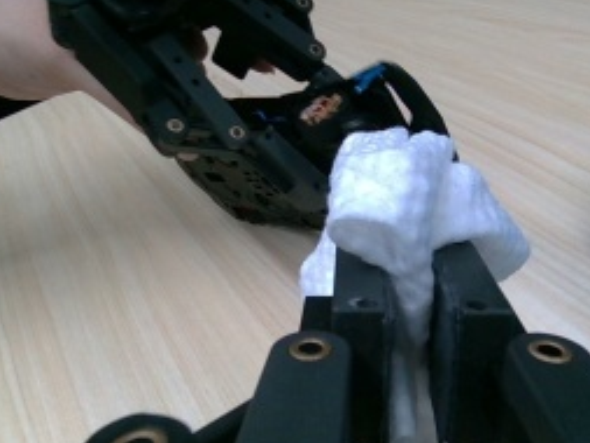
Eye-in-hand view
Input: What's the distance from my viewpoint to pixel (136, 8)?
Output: 7.3 in
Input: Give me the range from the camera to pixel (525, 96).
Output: 12.3 in
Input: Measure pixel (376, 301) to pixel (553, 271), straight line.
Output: 6.6 in
